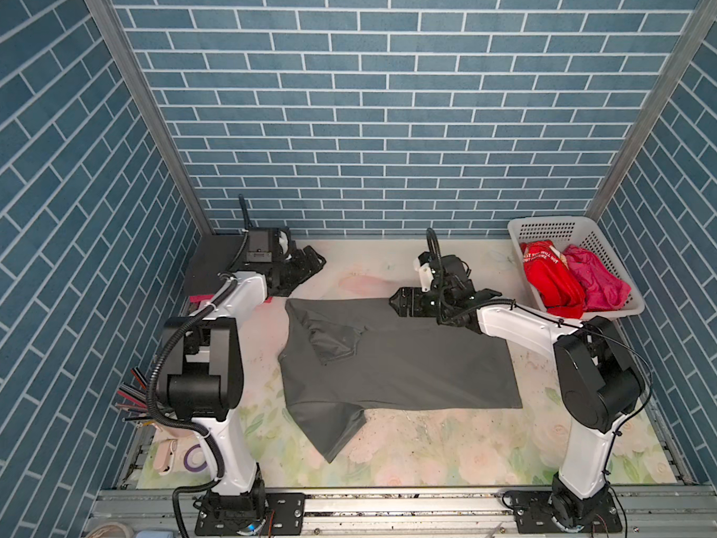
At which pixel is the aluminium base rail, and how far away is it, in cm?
(107, 514), 76.1 cm
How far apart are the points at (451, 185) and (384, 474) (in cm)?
76.7
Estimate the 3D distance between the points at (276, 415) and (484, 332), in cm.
50.9
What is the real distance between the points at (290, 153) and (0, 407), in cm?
76.5
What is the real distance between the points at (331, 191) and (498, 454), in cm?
80.5
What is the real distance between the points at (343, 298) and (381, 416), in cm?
35.6
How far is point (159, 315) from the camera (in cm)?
99.2
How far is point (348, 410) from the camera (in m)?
0.870
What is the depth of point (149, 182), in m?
0.955
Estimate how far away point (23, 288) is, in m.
0.607
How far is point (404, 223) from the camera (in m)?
1.231
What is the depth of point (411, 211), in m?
1.190
